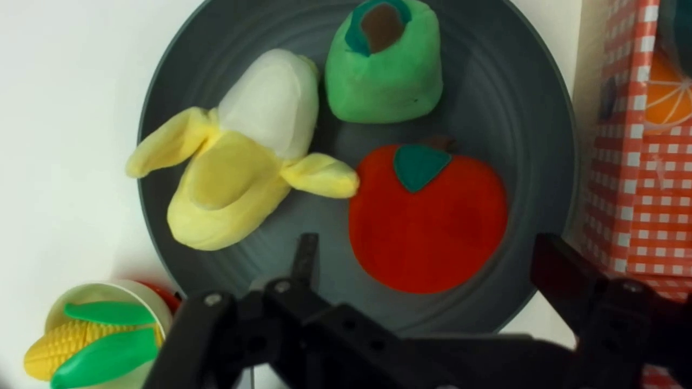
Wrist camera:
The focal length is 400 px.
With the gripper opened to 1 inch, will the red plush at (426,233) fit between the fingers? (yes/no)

no

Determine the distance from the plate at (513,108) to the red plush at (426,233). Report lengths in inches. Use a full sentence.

The distance from the plate at (513,108) to the red plush at (426,233) is 4.2 inches.

